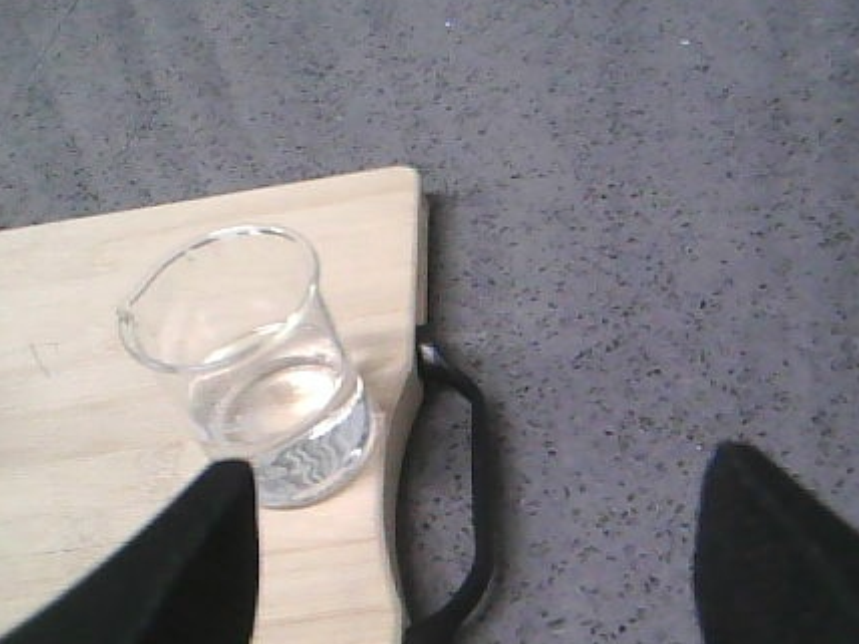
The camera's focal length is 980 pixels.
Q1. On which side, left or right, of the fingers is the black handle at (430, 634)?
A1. left

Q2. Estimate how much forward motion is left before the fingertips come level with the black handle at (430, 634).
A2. roughly 84 mm

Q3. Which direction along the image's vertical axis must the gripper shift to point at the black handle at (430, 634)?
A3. down

